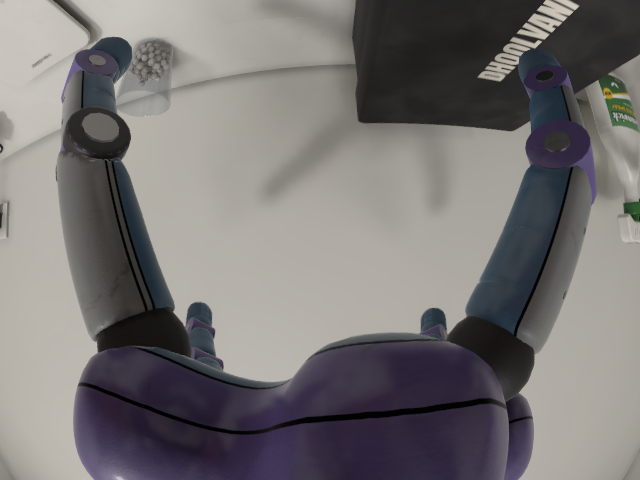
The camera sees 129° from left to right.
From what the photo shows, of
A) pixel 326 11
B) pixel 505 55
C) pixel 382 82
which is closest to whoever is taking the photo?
pixel 505 55

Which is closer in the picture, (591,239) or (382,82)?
(382,82)

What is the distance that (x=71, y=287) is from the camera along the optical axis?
36.0cm

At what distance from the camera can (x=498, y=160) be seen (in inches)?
13.31

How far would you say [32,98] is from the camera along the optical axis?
23.7 centimetres

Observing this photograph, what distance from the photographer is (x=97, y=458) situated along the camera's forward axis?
0.026 metres

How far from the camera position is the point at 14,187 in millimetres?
369

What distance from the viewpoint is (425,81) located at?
0.192 m

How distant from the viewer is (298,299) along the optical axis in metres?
0.347

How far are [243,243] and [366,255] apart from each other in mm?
154

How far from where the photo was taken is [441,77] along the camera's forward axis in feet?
0.602

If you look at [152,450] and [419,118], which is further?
[419,118]

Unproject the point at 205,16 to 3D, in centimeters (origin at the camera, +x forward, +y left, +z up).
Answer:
(21.8, 12.1, 23.6)

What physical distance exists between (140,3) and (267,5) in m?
0.133

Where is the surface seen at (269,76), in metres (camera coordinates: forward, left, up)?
(0.349, 0.071, 0.229)

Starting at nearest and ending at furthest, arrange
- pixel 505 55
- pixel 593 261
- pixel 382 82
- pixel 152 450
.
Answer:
pixel 152 450
pixel 505 55
pixel 382 82
pixel 593 261

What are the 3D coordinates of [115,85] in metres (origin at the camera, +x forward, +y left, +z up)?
(0.298, 0.301, 0.227)

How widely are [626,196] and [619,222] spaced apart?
0.151 feet

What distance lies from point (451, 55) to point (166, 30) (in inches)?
11.49

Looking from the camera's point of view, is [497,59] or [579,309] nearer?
[497,59]

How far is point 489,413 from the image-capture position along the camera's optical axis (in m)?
0.025

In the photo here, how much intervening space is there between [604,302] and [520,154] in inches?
13.22

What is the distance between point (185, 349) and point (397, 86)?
231 mm
